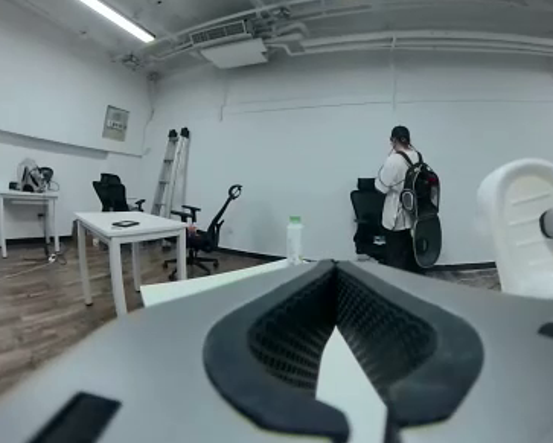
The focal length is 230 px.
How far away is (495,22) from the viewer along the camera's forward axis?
138.6cm

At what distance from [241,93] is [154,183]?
2.32m

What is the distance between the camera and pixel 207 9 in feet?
7.97

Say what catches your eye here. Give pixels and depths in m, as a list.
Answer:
- soap dish (538, 223): 0.114 m

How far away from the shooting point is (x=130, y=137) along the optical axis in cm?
395.9

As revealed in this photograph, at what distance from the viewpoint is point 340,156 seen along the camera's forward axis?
9.241 feet

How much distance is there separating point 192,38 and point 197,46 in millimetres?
182

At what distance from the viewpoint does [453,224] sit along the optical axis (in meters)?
2.36

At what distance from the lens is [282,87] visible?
9.955 ft

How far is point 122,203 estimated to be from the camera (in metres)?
3.12

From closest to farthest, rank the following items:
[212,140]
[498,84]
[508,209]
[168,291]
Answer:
[508,209] → [168,291] → [498,84] → [212,140]

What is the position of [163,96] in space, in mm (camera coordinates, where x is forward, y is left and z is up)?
(4032, 2345, 2280)

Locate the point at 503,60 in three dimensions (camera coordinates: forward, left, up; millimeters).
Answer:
(1617, -3066, 2033)

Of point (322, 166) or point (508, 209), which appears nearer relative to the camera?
point (508, 209)

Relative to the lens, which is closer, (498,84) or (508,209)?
(508,209)

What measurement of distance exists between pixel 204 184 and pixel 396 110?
10.190ft

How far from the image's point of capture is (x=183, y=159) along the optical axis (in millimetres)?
3829

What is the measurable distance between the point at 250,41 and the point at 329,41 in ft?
3.48
